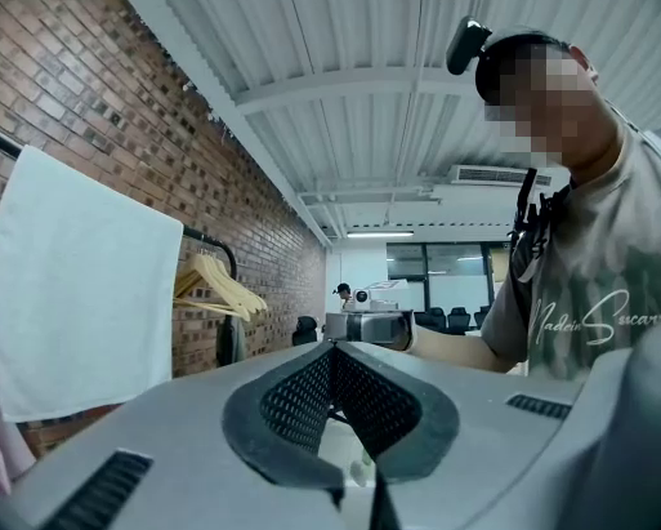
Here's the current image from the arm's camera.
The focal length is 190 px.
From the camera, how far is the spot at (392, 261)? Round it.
Somewhere near 428 cm.

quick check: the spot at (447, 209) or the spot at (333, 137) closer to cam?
the spot at (333, 137)

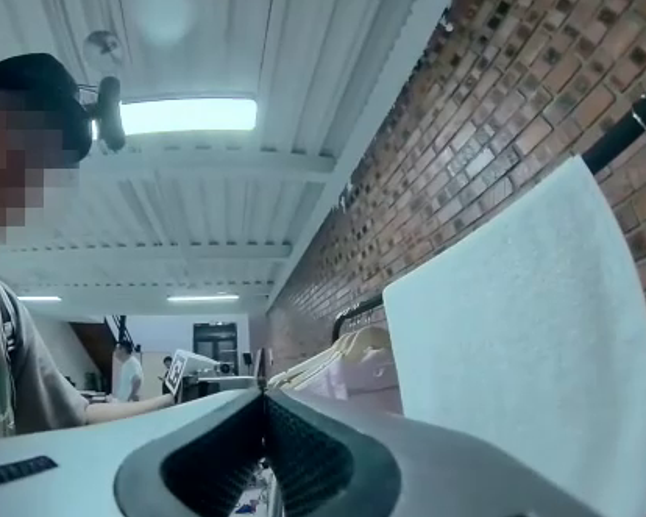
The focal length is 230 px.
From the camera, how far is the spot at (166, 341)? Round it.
Somewhere near 459 cm.

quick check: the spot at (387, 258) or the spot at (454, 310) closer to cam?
the spot at (454, 310)

